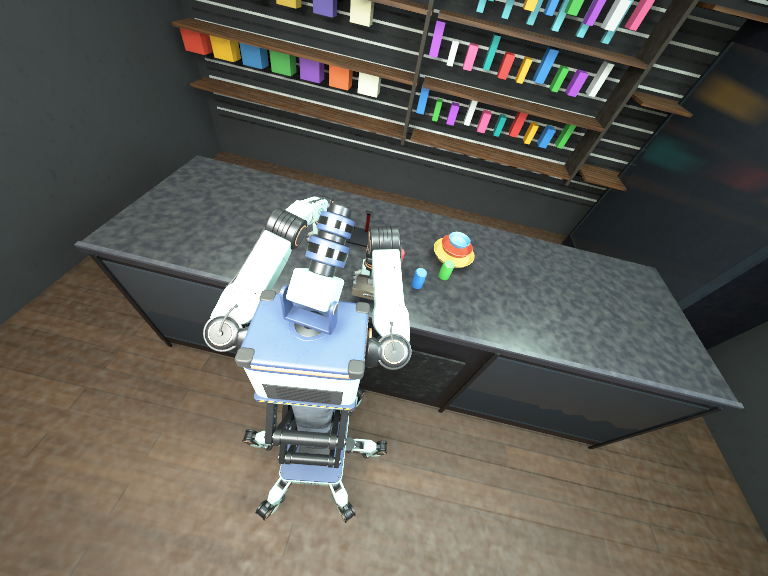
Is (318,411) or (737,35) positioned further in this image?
(737,35)

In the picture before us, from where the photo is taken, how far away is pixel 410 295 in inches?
58.15

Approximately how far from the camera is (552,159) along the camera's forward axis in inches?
121.94

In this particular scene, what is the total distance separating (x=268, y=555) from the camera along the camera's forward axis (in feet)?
4.78

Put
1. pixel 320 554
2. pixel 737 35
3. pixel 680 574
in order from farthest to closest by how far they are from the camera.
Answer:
1. pixel 737 35
2. pixel 680 574
3. pixel 320 554

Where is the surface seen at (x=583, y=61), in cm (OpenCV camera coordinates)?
(168.9, -191.8, 246.1)

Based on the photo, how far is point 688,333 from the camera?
1622 millimetres

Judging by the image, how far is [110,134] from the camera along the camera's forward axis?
2.35 metres

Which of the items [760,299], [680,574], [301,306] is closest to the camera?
[301,306]

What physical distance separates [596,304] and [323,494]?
188.9 centimetres

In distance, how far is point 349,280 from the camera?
147.6cm

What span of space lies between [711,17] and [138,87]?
4566 mm

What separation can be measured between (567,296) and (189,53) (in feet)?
13.20

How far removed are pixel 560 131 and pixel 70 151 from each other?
4143mm

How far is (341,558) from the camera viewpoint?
1492 millimetres

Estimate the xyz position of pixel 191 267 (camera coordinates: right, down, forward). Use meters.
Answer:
(-0.909, -0.097, 1.373)

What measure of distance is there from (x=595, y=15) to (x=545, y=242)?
1680mm

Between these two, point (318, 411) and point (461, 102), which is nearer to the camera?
point (318, 411)

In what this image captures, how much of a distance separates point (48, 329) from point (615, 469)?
3.99 meters

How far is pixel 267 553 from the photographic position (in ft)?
4.79

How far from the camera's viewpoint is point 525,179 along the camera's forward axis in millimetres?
3303

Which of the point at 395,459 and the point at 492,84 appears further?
the point at 492,84

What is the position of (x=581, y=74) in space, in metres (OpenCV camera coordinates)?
(1.570, -1.697, 2.311)
